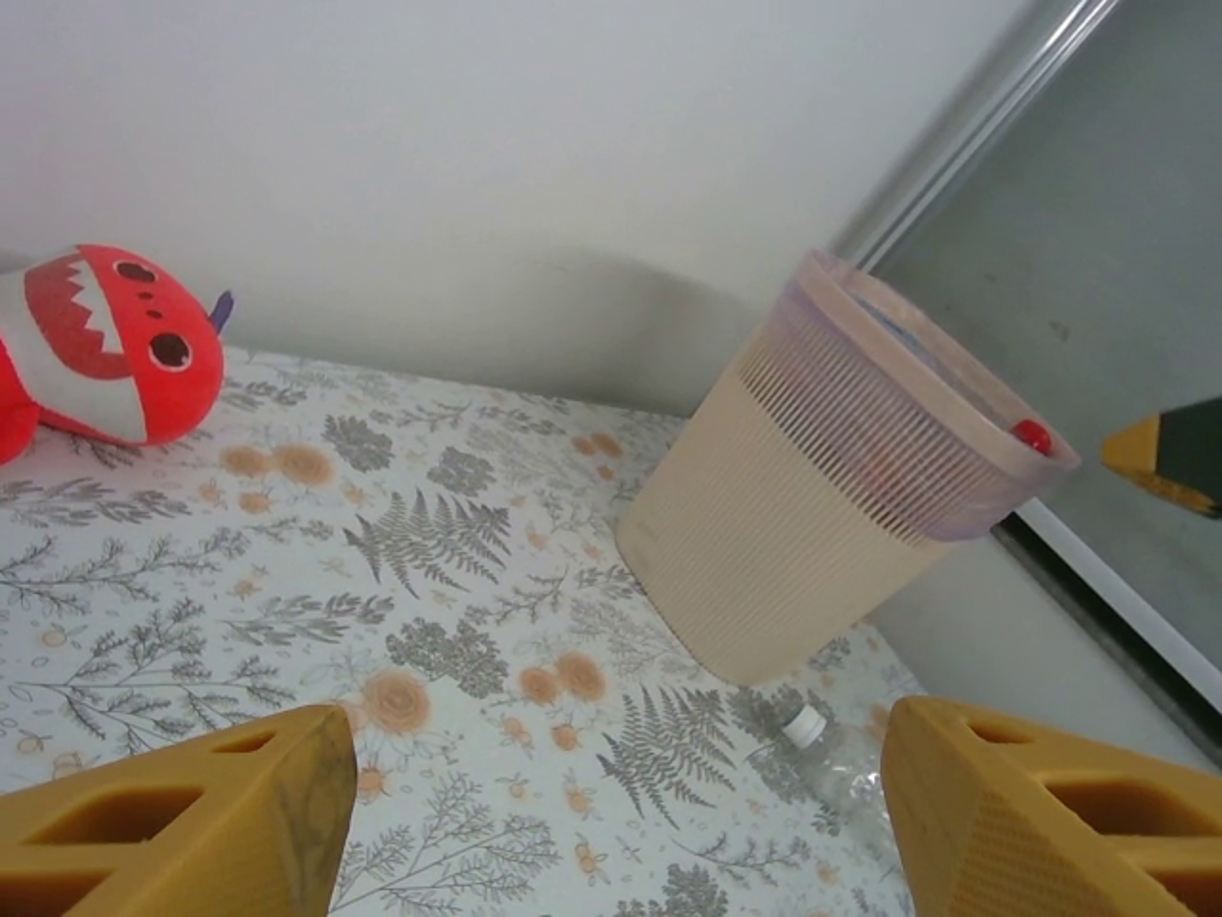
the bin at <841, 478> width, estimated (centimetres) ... 21
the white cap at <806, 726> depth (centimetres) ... 58
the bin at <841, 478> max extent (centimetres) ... 37
